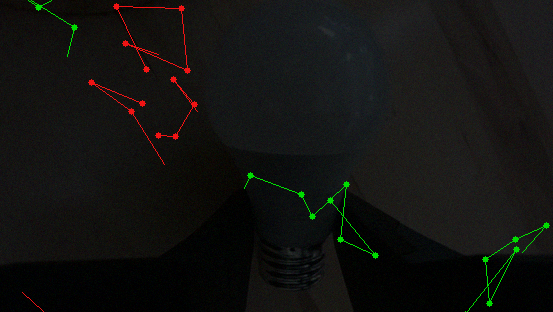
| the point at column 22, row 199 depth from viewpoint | 8.5 cm |
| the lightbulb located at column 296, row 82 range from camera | 6.6 cm |
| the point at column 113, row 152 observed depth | 9.2 cm |
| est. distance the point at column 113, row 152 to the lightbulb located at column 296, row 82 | 6.6 cm |
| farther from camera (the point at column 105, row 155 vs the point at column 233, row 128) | the point at column 105, row 155 |
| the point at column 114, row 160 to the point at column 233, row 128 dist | 4.8 cm |
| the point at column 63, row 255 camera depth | 8.7 cm |
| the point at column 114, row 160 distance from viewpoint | 9.2 cm |
